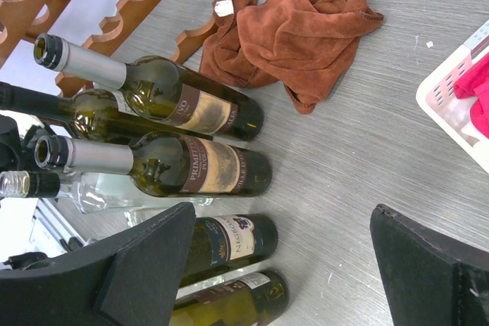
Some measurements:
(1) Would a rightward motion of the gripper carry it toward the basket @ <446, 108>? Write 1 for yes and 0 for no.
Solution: 1
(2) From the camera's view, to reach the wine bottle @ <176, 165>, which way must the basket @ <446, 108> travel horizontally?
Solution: left
